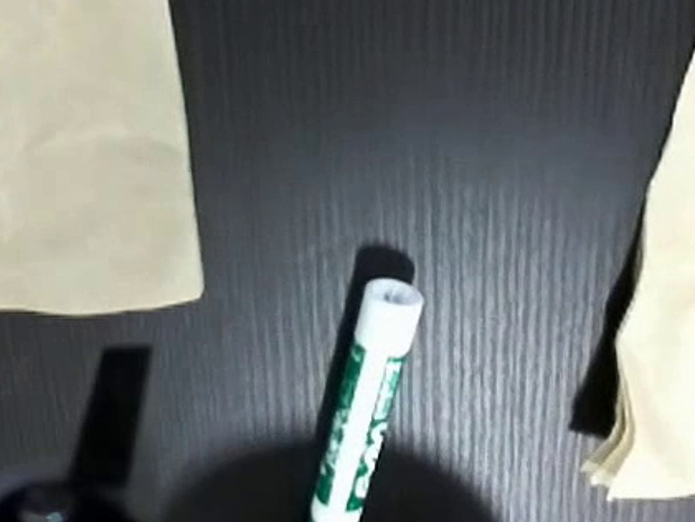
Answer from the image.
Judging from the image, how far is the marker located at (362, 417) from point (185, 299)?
approximately 6.7 cm

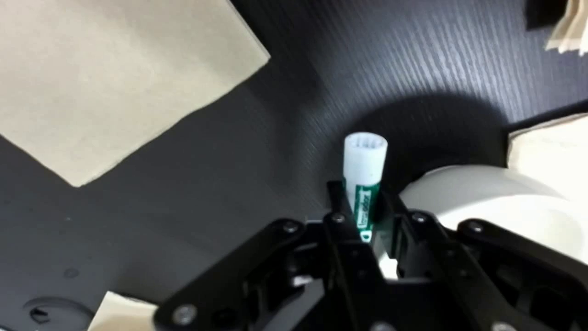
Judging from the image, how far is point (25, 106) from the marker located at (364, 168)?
approximately 19.1 cm

